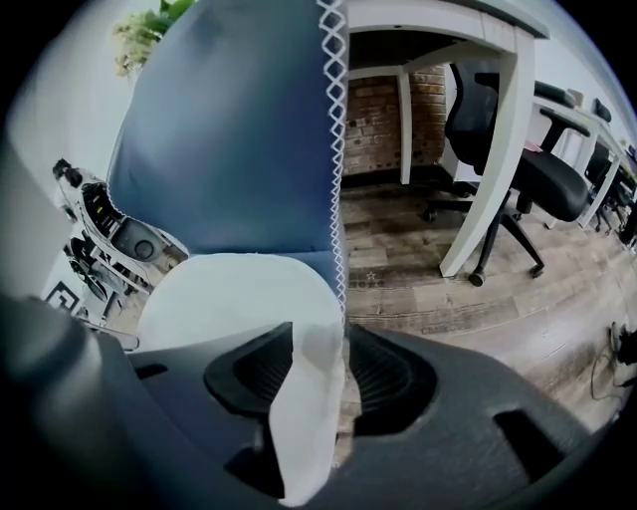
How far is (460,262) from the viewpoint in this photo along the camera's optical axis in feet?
1.362

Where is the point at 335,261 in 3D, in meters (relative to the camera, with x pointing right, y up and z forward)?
(0.016, -0.015, 0.178)

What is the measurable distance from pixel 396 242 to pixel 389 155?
62.2 centimetres

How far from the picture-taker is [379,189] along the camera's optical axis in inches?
37.55

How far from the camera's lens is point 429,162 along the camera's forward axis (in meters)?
0.824

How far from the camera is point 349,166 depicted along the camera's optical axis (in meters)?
0.954

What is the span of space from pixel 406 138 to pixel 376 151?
0.679 ft

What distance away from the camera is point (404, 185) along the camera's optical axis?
3.001 feet

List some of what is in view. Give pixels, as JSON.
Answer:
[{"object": "cushion", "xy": [309, 398]}, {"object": "black office chair", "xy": [549, 185]}]

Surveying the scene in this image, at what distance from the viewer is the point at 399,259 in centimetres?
61.3

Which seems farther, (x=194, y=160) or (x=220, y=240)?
(x=220, y=240)

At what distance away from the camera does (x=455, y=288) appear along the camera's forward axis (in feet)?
1.510

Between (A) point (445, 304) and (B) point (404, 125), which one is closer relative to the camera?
(A) point (445, 304)

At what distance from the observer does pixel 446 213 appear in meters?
0.674

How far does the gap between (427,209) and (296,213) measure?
77.5 cm

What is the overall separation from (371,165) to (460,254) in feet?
2.660

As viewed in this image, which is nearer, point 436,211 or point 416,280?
point 416,280

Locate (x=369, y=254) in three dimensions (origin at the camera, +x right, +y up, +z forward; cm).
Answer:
(22.0, -2.4, 67.5)
